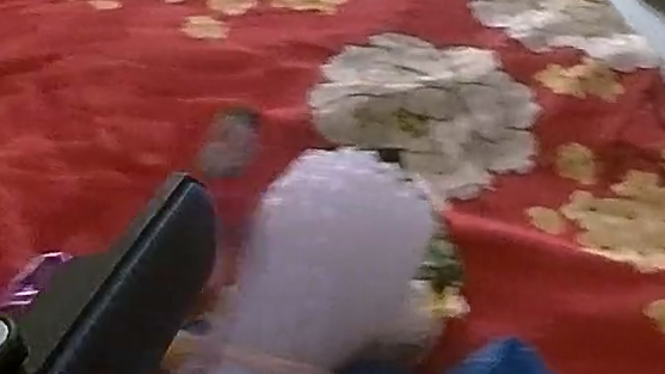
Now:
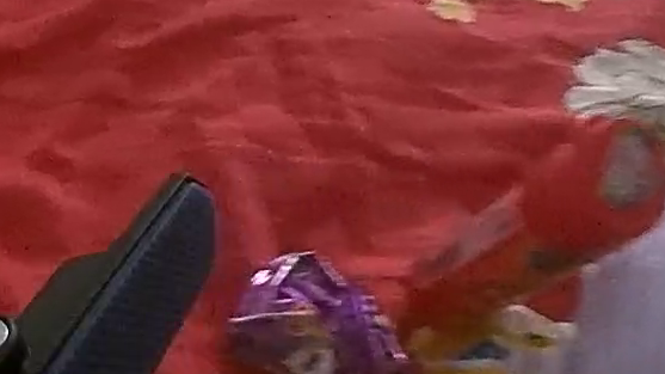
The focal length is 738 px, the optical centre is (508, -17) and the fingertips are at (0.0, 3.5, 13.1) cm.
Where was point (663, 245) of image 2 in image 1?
[288, 214]
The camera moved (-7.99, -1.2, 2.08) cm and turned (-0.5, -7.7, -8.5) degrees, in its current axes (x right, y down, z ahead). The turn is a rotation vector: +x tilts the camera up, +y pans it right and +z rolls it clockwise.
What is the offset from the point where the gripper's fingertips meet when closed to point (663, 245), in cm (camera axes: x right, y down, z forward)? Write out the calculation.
In image 1: (288, 214)
Lens distortion: too large to triangulate
Depth by eye: about 17.1 cm
Right of the camera: about 3.8 cm
Down from the camera: about 6.5 cm
From the fingertips = (right, down, depth) - fingertips = (3.8, 6.5, 17.1) - (0.0, 3.5, 13.1) = (3.8, 3.0, 4.0) cm
Between the fingers? no
